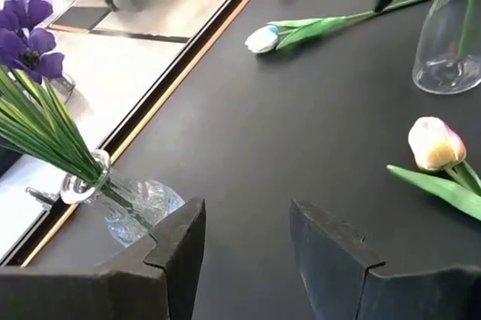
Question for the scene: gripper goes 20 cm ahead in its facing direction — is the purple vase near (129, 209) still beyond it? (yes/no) no
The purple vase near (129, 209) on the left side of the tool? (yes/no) yes
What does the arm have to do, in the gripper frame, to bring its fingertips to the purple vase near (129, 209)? 9.2 cm to the left, 6.7 cm down, 12.2 cm forward
